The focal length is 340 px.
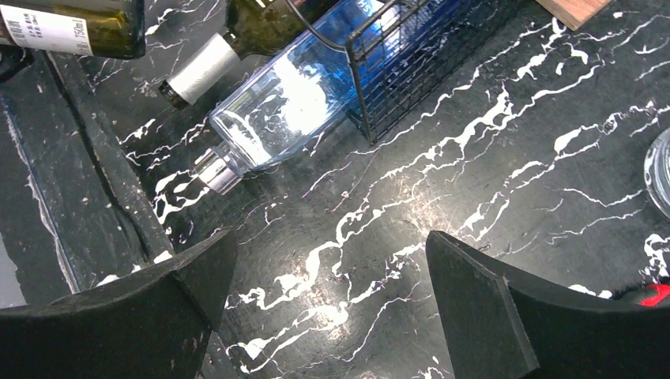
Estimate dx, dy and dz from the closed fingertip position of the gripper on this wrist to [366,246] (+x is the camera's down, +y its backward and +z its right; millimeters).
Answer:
(27, -143, 29)

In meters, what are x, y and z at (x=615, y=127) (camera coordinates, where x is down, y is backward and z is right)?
(-0.054, -0.277, 0.229)

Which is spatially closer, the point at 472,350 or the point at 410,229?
the point at 472,350

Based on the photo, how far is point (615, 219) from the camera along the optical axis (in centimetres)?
26.5

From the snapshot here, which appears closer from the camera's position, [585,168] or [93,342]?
[93,342]

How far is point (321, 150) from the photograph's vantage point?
1.032 feet

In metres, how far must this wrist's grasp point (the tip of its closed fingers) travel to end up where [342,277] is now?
0.152

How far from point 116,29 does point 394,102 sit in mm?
227

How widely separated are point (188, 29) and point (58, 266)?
0.276 meters

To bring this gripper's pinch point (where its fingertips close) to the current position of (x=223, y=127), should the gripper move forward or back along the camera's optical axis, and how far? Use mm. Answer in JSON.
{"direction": "forward", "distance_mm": 91}

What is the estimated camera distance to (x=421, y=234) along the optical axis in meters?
0.287

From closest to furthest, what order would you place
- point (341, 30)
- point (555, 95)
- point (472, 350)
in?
1. point (472, 350)
2. point (341, 30)
3. point (555, 95)

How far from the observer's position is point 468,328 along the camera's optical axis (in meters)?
0.103

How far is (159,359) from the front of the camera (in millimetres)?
84

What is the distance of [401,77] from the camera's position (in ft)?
1.026

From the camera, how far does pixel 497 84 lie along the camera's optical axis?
299mm

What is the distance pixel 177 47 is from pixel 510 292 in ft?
1.289

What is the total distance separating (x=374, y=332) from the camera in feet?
0.917

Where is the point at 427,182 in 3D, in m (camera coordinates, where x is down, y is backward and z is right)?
(-0.009, -0.294, 0.078)

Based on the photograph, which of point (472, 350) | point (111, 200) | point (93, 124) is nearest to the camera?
point (472, 350)

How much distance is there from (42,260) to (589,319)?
1.452 feet

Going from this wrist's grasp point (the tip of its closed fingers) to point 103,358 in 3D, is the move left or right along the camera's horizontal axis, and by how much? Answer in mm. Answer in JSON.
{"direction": "left", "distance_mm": 42}

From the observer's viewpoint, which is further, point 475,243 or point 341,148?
point 341,148

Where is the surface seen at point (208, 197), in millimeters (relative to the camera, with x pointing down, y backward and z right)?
(4, -325, -121)

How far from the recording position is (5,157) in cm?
36.9

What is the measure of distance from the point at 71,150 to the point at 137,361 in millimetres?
385

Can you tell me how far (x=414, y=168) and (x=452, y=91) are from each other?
78 millimetres
